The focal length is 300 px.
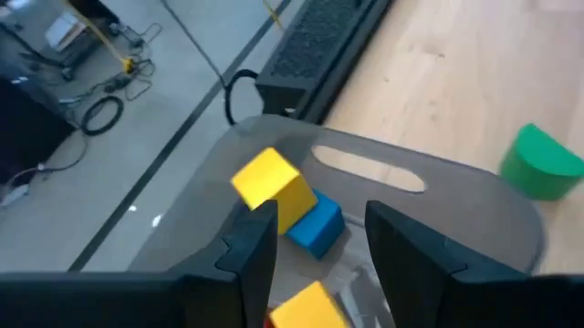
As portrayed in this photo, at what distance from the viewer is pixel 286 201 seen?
0.153 meters

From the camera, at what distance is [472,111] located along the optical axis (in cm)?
21.5

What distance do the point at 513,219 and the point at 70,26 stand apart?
9.722 ft

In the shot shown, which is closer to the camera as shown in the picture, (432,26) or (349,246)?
(349,246)

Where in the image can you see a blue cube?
[318, 229]

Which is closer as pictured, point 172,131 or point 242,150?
point 242,150

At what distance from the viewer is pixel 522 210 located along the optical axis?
0.100m

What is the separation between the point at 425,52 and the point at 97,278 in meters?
0.285

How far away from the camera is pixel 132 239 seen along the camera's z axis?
1.290 m

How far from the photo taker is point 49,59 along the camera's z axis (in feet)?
7.210

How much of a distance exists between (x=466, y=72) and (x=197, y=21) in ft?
7.762

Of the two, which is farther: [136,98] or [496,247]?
[136,98]

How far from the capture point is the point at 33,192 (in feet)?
5.414

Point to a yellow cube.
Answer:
[272,185]

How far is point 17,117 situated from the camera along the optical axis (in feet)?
5.453

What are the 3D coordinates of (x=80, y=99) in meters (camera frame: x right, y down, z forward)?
(-1.492, -0.470, 2.043)

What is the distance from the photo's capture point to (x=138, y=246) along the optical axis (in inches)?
49.63

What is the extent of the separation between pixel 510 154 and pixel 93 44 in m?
2.935

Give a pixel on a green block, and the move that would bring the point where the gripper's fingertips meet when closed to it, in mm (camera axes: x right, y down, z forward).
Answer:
(545, 163), offset (122, -21, 44)

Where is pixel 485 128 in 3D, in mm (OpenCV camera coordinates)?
(134, -27, 205)
